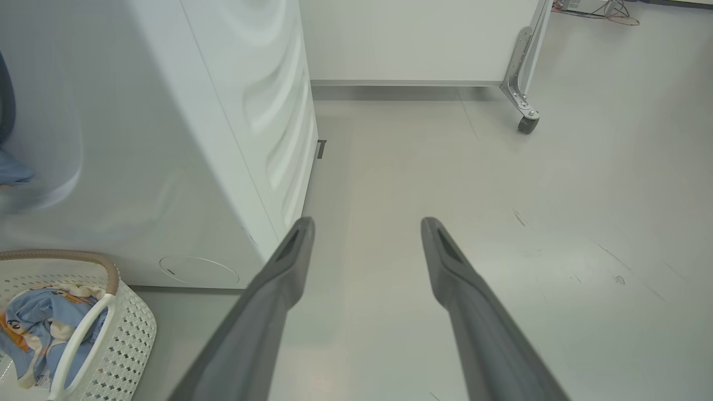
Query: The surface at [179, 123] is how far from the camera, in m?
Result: About 0.205 m from the camera.
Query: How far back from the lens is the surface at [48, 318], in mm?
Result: That's 377 mm.
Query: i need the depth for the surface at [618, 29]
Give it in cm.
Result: Looks like 150.9 cm.
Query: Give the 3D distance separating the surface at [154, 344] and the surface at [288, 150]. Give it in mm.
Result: It comes to 371 mm.
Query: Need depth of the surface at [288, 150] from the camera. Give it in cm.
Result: The surface at [288, 150] sits about 47.0 cm away.
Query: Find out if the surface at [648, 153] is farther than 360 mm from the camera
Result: Yes.
